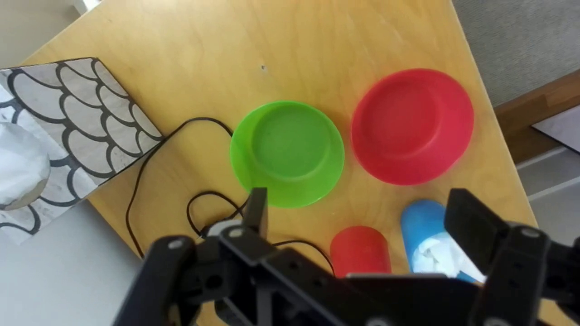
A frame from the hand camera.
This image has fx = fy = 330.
How far back from the lens is the green bowl @ (287, 154)?
(a) 66 inches
(b) 15 inches
(c) 7 inches
(d) 32 inches
b
Distance of the pink bowl @ (410, 127) from the lens?
(a) 4 inches
(b) 15 inches
(c) 2 inches
(d) 8 inches
b
How far does the camera sit from the patterned tissue box @ (81, 117)?
(a) 24 inches
(b) 6 inches
(c) 12 inches
c
What's the distance to the point at (524, 289) from the camera position?
(a) 3 inches
(b) 2 inches
a
What's the spatial distance between the pink bowl @ (410, 127) and the green bowl @ (287, 154)?
(a) 3 inches
(b) 6 inches
(c) 2 inches
b
Along the viewing direction, how far away is the point at (32, 140)?
(a) 10 inches
(b) 17 inches
a
